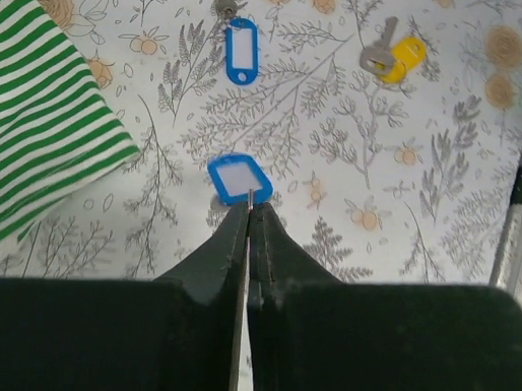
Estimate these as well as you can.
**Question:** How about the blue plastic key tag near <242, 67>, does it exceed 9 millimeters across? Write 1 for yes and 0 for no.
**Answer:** 1

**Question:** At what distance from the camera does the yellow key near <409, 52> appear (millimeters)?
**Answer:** 305 millimeters.

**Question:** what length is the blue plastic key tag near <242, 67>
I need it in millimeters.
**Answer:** 48 millimeters.

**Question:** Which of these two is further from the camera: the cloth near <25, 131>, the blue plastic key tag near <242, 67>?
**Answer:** The blue plastic key tag.

